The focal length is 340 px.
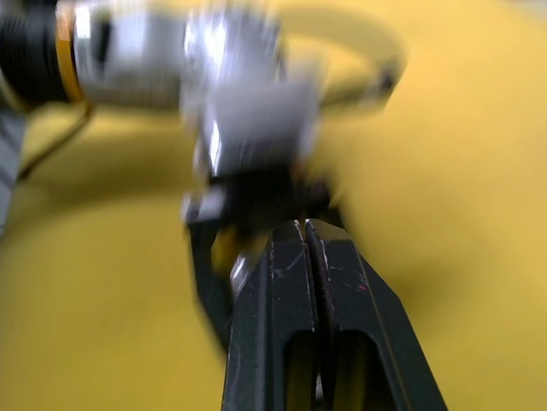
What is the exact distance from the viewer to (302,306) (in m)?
0.061

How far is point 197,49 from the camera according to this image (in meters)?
0.185

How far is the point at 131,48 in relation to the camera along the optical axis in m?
0.186

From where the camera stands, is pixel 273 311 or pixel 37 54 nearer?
pixel 273 311

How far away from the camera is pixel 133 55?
187 millimetres

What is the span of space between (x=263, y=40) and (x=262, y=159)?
0.305 ft

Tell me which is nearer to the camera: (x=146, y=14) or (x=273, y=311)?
(x=273, y=311)

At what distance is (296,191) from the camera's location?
154mm

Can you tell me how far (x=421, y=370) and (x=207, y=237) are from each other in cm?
12.0

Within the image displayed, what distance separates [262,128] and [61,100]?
0.154 meters

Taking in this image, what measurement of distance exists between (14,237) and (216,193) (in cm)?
18.4

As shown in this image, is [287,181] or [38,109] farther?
[38,109]

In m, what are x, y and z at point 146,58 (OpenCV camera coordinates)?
(-0.071, -0.082, 0.187)

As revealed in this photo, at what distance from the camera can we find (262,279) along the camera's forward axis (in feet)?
0.222

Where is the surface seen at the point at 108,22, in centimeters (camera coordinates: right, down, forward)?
(-9.2, -10.2, 18.6)

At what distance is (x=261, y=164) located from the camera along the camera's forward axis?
0.437 feet

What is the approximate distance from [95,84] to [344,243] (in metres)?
0.186

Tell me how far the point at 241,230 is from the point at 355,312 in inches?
4.78

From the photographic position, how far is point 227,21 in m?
0.182

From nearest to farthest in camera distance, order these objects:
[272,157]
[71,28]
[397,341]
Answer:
[397,341]
[272,157]
[71,28]

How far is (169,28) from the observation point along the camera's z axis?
7.49 inches

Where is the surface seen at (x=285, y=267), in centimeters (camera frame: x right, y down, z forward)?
(0.3, 1.3, 6.8)

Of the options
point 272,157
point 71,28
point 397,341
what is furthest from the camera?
point 71,28
